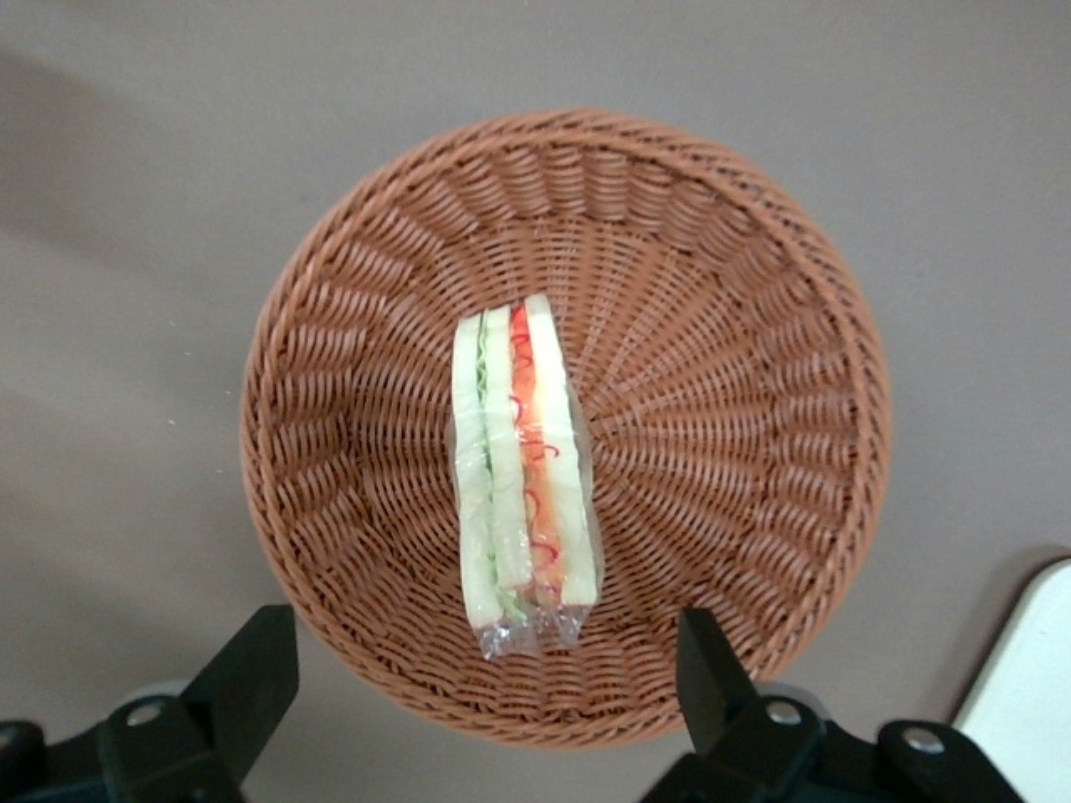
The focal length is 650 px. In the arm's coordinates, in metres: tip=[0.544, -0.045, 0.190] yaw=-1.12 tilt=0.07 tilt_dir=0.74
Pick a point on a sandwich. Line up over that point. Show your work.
Sandwich: at (524, 469)
Where the gripper would land: (508, 537)
Error right in the picture ≈ 0.005 m
Error up in the picture ≈ 0.021 m
Picture right, in the arm's axes = (cos(yaw), sin(yaw)) = (cos(-1.12), sin(-1.12)) = (0.436, -0.900)
Picture up, in the arm's axes = (-sin(yaw), cos(yaw)) = (0.900, 0.436)
Move = error right × picture right + error up × picture up = 0.005 × (0.436, -0.900) + 0.021 × (0.900, 0.436) = (0.021, 0.005) m
Goal = tip + move = (0.544, -0.045) + (0.021, 0.005) = (0.565, -0.040) m
Length of the move = √(0.021² + 0.005²) = 0.022 m
Lined up already (within 0.02 m)? 0.022 ≥ 0.02, so no
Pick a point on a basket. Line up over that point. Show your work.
Basket: at (722, 335)
Where the gripper would land: (508, 537)
Error right in the picture ≈ 0.101 m
Error up in the picture ≈ 0.071 m
Picture right, in the arm's axes = (cos(yaw), sin(yaw)) = (cos(-1.12), sin(-1.12)) = (0.436, -0.900)
Picture up, in the arm's axes = (-sin(yaw), cos(yaw)) = (0.900, 0.436)
Move = error right × picture right + error up × picture up = 0.101 × (0.436, -0.900) + 0.071 × (0.900, 0.436) = (0.108, -0.060) m
Goal = tip + move = (0.544, -0.045) + (0.108, -0.060) = (0.652, -0.105) m
Length of the move = √(0.108² + (-0.060)²) = 0.124 m
Lined up already (within 0.02 m)? 0.124 ≥ 0.02, so no
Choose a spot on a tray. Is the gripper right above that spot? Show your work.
Tray: at (1031, 701)
Where the gripper would land: (508, 537)
Error right in the picture ≈ 0.282 m
Error up in the picture ≈ -0.134 m
Picture right, in the arm's axes = (cos(yaw), sin(yaw)) = (cos(-1.12), sin(-1.12)) = (0.436, -0.900)
Picture up, in the arm's axes = (-sin(yaw), cos(yaw)) = (0.900, 0.436)
Move = error right × picture right + error up × picture up = 0.282 × (0.436, -0.900) + (-0.134) × (0.900, 0.436) = (0.002, -0.312) m
Goal = tip + move = (0.544, -0.045) + (0.002, -0.312) = (0.546, -0.357) m
Length of the move = √(0.002² + (-0.312)²) = 0.312 m
Lined up (within 0.02 m)? 0.312 ≥ 0.02, so no
